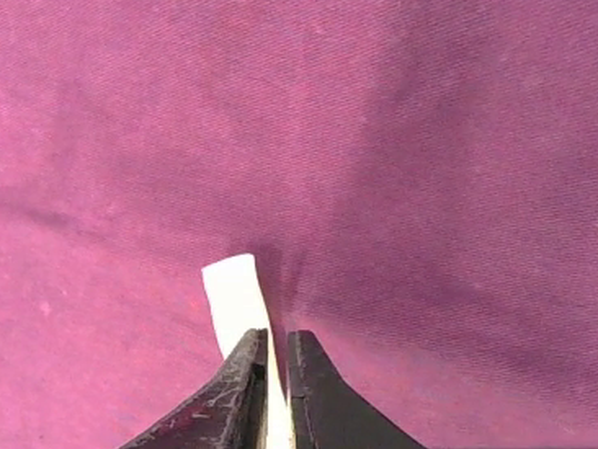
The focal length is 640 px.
Q1. I'm trying to figure out if the point at <240, 386> or the point at <283, 188> is closer to the camera. Which?
A1. Comparing the point at <240, 386> and the point at <283, 188>, the smaller distance from the camera belongs to the point at <240, 386>.

Q2. Tell me which of the point at <381, 384> and the point at <430, 100> is more distant from the lens.
A2. Given the point at <381, 384> and the point at <430, 100>, the farther one from the lens is the point at <381, 384>.

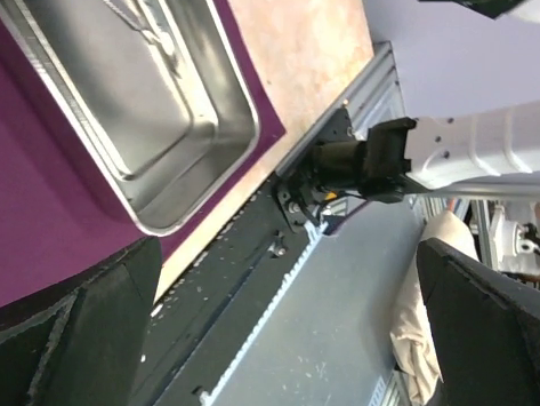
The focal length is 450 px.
Q3. I'm trying to figure out if the point at <167, 79> or the point at <474, 359> is closer to the camera. Which?
A3. Comparing the point at <167, 79> and the point at <474, 359>, the smaller distance from the camera belongs to the point at <474, 359>.

Q4. Tell me which of the point at <360, 70> and the point at <450, 254> is more distant from the lens.
A4. Given the point at <360, 70> and the point at <450, 254>, the farther one from the lens is the point at <360, 70>.

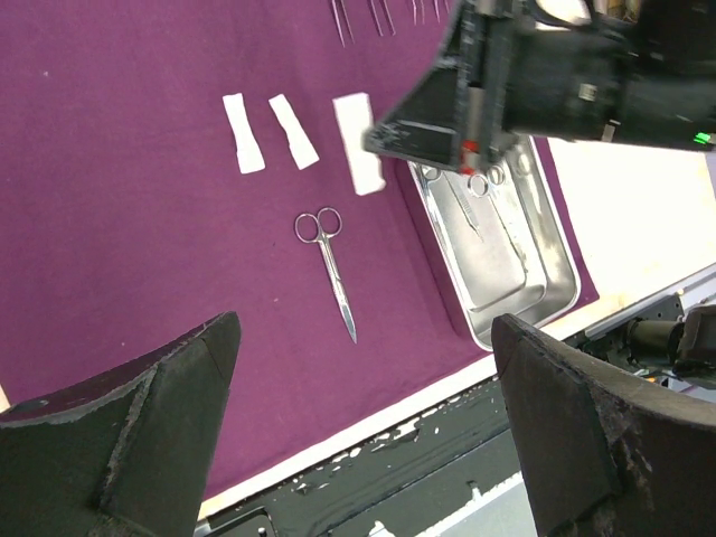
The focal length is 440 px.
Q5. I'm trying to figure out if the point at <111, 99> or the point at <339, 432> is closer to the camera. Which?
A5. Comparing the point at <111, 99> and the point at <339, 432>, the smaller distance from the camera belongs to the point at <111, 99>.

Q6. Tell me which of the point at <632, 412> and the point at <516, 210> is more distant from the lens.
A6. Given the point at <632, 412> and the point at <516, 210>, the farther one from the lens is the point at <516, 210>.

